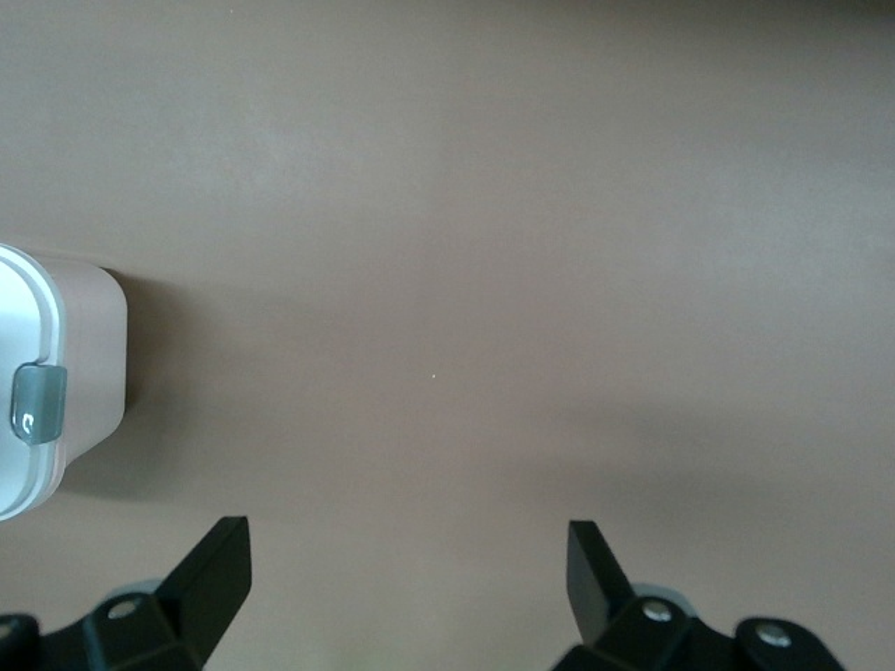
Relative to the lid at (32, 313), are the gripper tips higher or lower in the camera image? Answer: lower
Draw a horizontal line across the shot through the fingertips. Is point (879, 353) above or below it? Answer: above
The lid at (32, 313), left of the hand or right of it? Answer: left
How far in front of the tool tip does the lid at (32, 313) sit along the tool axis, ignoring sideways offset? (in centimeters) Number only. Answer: 27.5
